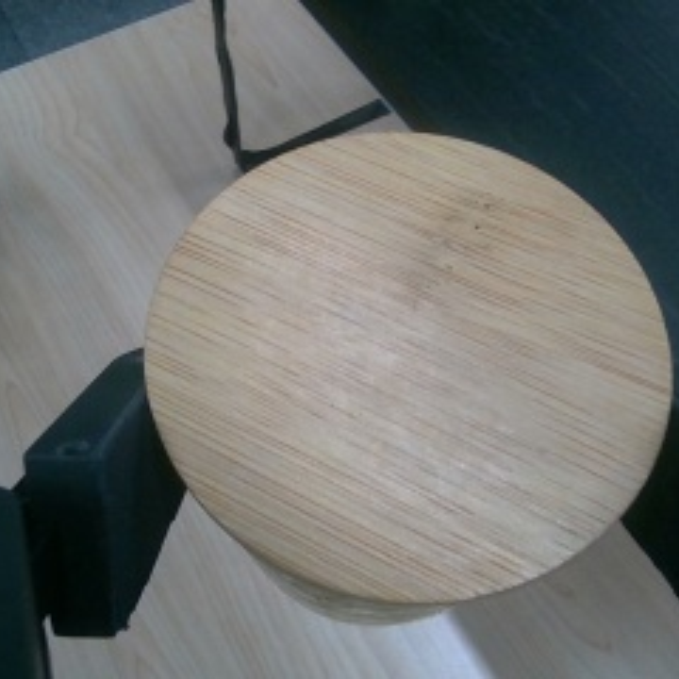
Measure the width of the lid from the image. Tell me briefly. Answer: The real width of the lid is roughly 6.5 centimetres.
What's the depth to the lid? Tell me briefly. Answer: The depth of the lid is 7.7 centimetres.
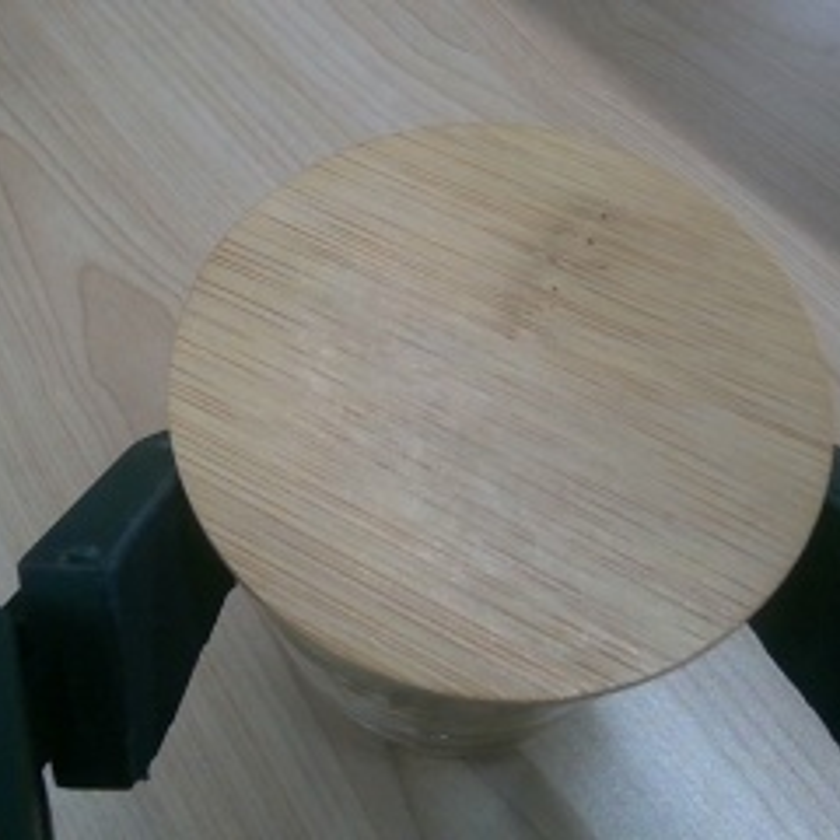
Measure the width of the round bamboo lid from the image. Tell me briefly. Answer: The real width of the round bamboo lid is roughly 6.7 centimetres.
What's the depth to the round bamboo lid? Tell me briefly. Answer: The depth of the round bamboo lid is 7.7 centimetres.
